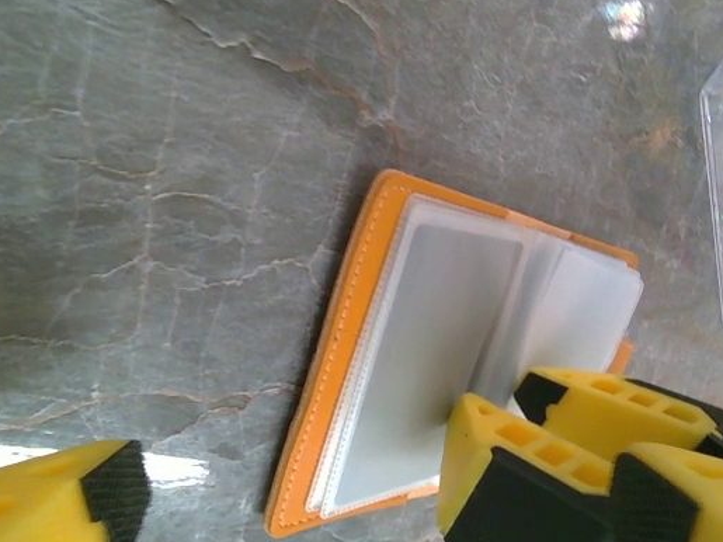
Q: camera to the spot at pixel column 438, row 77 distance pls
(A) 4.1 inches (B) 5.8 inches (C) 2.1 inches (D) 2.9 inches
A: (B) 5.8 inches
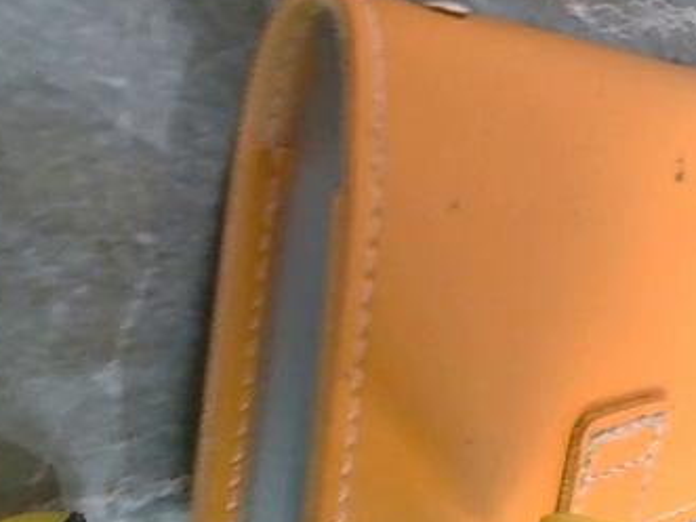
Q: camera to the spot at pixel column 223, row 232 distance pls
(A) 3.6 inches (B) 2.1 inches
A: (A) 3.6 inches
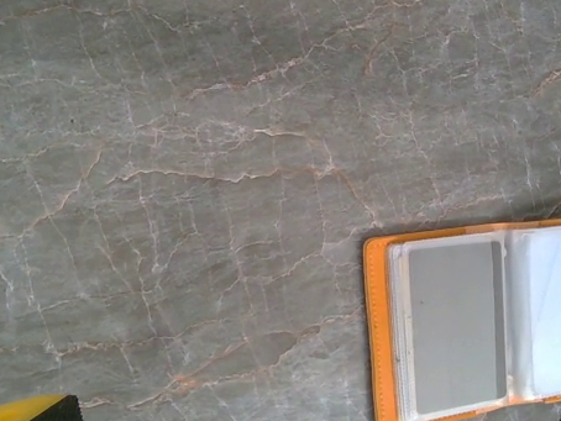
Q: camera to the spot at pixel column 372, row 40 distance pls
(A) 9.6 inches (B) 18.2 inches (C) 34.6 inches (D) 5.1 inches
A: (A) 9.6 inches
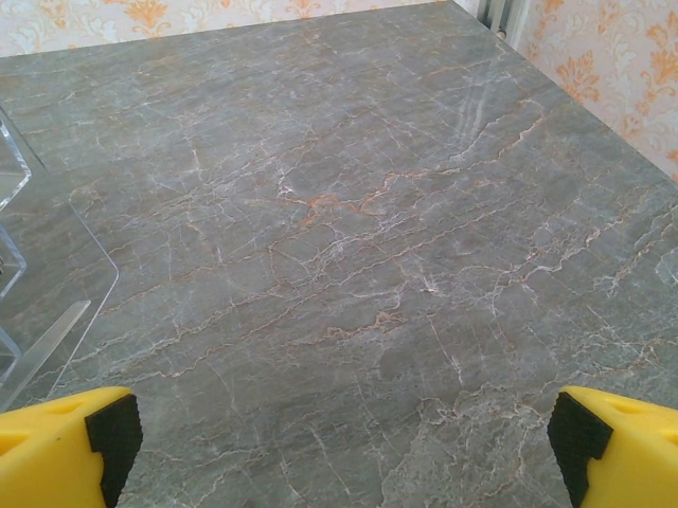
Q: camera to the spot at pixel column 129, row 64 distance pls
(A) 13.7 inches (B) 4.9 inches (C) 8.2 inches
A: (A) 13.7 inches
